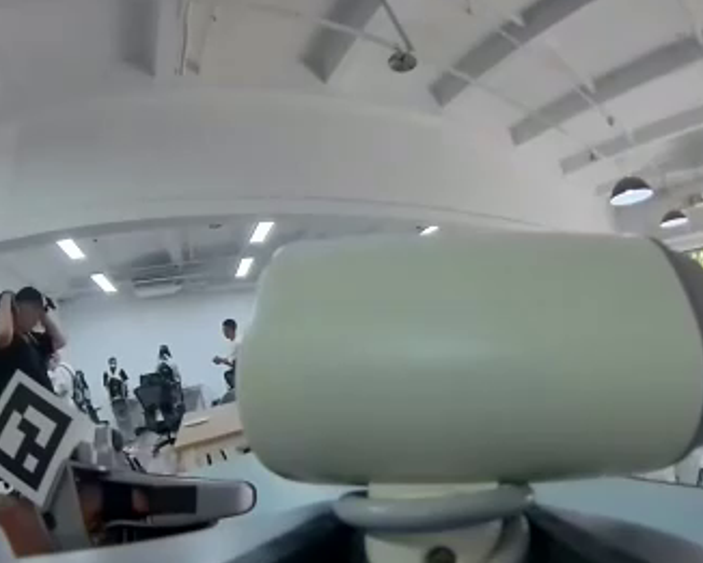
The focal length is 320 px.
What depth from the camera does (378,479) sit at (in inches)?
2.91

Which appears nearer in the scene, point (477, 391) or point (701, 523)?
point (477, 391)

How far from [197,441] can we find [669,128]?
21.092ft

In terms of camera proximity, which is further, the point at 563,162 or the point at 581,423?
the point at 563,162

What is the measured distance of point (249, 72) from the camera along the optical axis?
109.31 inches

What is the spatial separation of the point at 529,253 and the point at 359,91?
3753mm

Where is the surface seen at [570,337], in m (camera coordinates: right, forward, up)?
(0.050, 0.063, -0.012)

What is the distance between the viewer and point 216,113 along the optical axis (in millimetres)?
2650

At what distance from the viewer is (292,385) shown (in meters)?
0.081

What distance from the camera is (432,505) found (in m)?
0.066

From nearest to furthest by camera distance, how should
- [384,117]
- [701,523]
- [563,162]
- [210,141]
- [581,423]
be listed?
[581,423] → [701,523] → [210,141] → [384,117] → [563,162]

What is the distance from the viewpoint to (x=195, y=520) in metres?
0.192

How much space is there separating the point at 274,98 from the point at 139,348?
16.031 ft

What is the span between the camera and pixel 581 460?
0.194ft

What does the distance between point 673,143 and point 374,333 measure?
682.9 cm

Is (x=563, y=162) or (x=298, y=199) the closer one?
(x=298, y=199)

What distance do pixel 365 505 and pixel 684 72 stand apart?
5.215 metres

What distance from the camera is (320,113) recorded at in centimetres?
309.2

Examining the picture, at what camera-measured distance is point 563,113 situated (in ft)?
11.914

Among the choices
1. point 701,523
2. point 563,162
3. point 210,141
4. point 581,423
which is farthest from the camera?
point 563,162

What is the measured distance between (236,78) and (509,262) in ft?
10.974

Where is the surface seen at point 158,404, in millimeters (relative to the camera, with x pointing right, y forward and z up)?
(-2721, 4201, -1553)

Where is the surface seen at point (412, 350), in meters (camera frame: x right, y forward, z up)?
(0.014, 0.073, -0.016)
